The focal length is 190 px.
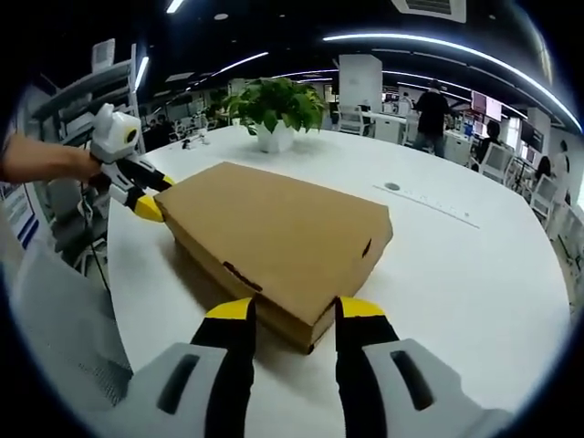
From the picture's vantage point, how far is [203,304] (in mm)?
199

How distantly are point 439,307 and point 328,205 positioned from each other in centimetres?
19.4

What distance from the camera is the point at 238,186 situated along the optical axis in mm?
242

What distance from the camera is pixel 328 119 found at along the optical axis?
4482mm

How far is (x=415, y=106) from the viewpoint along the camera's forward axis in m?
1.91

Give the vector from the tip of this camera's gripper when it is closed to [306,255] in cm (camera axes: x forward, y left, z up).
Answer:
(1.0, 0.2, 2.7)

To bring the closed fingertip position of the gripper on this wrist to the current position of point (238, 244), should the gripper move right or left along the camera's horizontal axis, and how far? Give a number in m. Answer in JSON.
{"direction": "left", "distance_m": 0.056}

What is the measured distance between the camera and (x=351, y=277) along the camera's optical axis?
4.97 inches

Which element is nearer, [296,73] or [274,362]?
[274,362]

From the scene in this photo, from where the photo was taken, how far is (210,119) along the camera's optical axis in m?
4.89

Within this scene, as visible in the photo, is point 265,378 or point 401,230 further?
point 401,230

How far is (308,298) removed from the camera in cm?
10.8

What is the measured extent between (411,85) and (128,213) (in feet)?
21.48

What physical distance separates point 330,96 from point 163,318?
6525mm

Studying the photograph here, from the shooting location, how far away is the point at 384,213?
17.9cm

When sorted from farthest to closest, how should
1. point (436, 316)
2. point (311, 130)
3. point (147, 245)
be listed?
point (311, 130), point (147, 245), point (436, 316)

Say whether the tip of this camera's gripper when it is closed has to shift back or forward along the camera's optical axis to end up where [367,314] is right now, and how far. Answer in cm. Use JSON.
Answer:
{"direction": "back", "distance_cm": 4.5}

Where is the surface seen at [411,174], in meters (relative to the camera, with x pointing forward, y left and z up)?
(0.510, -0.369, 0.129)

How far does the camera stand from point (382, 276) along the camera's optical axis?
0.22 m

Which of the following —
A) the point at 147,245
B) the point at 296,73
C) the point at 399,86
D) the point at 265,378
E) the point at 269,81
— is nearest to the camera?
the point at 265,378

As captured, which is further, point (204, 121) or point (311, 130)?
point (204, 121)

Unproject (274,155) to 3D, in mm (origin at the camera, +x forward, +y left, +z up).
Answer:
(671, 67, 218)

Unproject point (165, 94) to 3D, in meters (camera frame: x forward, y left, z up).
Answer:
(4.492, 4.319, 4.134)

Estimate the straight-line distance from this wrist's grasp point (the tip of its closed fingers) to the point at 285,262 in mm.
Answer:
29

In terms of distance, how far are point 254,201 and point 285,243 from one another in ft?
0.26

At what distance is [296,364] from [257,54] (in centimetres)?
614.3

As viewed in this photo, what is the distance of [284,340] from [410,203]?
0.37 meters
